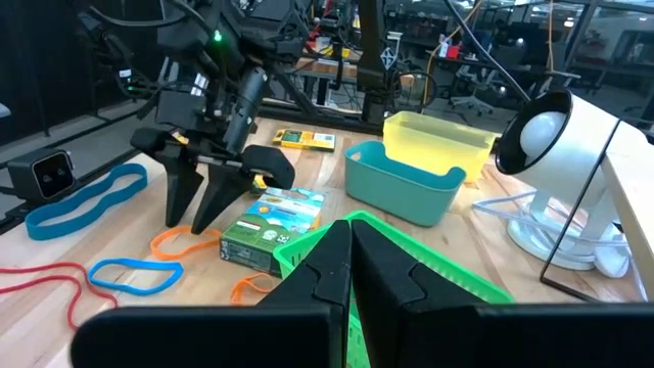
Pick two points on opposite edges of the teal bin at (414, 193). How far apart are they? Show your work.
Real size ~ 14.2 cm
Opposite edges: (346, 165), (452, 200)
Size in pixels = sqrt((452 - 346)**2 + (200 - 165)**2) = 112 px
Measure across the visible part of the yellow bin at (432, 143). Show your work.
Real size ~ 17.5 cm
Opposite edges: (384, 132), (485, 159)
Size in pixels = sqrt((485 - 384)**2 + (159 - 132)**2) = 105 px
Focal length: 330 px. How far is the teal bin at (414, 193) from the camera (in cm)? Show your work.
Distance from the camera = focal length * real size / size in pixels = 330 * 14.2 / 112 = 41.8 cm
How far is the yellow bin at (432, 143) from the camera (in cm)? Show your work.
Distance from the camera = focal length * real size / size in pixels = 330 * 17.5 / 105 = 55.0 cm
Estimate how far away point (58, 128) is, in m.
2.785
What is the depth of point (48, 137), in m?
2.663
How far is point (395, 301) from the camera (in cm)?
6.3
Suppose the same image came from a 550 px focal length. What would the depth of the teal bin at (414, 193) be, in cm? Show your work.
Distance from the camera = focal length * real size / size in pixels = 550 * 14.2 / 112 = 69.7 cm
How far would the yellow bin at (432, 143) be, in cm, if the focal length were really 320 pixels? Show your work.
Distance from the camera = focal length * real size / size in pixels = 320 * 17.5 / 105 = 53.3 cm
